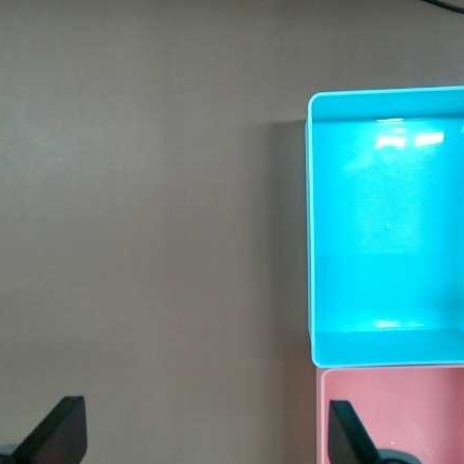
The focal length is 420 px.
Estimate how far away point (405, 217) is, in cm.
56.4
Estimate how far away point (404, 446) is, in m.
0.609
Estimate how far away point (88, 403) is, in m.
0.619
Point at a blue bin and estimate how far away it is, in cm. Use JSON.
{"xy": [414, 170], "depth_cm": 55.5}
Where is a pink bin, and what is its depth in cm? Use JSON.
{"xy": [450, 416], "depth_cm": 60.0}
